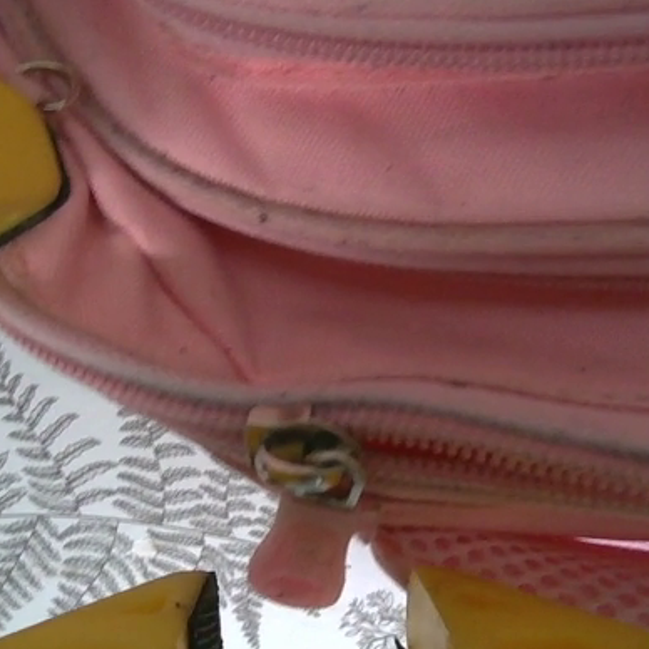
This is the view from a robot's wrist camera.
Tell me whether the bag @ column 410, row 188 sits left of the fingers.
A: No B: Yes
A
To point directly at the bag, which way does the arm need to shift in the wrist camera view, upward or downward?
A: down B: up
B
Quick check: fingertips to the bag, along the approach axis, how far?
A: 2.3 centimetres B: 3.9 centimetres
B
